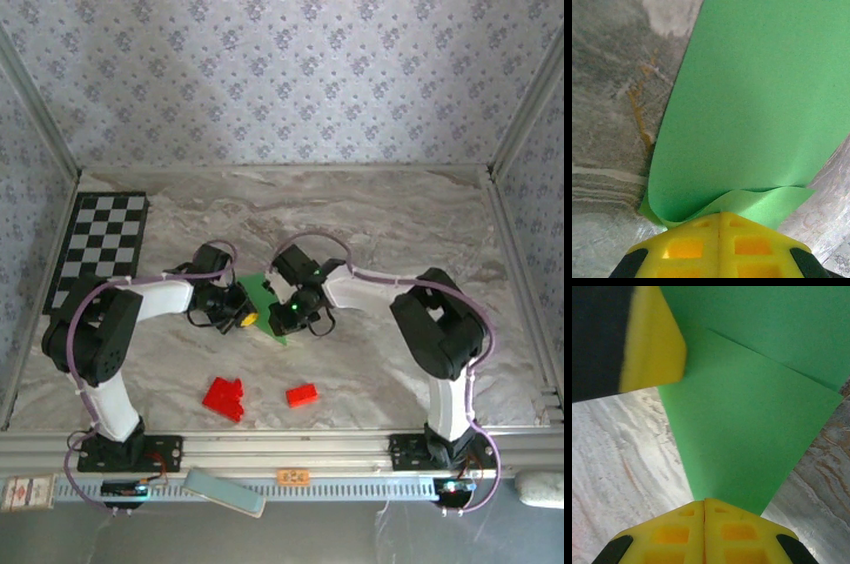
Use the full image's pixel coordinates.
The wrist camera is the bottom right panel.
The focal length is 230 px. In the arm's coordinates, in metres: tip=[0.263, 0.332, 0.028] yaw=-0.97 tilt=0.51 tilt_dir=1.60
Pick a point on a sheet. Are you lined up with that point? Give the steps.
Sheet: at (747, 436)
Spot straight below the gripper: (715, 498)
Error right in the picture: about 0.015 m
Error up in the picture: about 0.031 m
Picture right, in the arm's axes = (cos(yaw), sin(yaw)) = (cos(-0.97), sin(-0.97)) = (0.565, -0.825)
Picture up, in the arm's axes = (-sin(yaw), cos(yaw)) = (0.825, 0.565)
Move = error right * picture right + error up * picture up = 0.015 * (0.565, -0.825) + 0.031 * (0.825, 0.565) = (0.034, 0.005) m
Target = tip + move = (0.263, 0.332) + (0.034, 0.005) = (0.297, 0.337) m
Length of the move = sqrt(0.034^2 + 0.005^2) = 0.034 m
Lined up (within 0.02 m)? 0.034 >= 0.02, so no
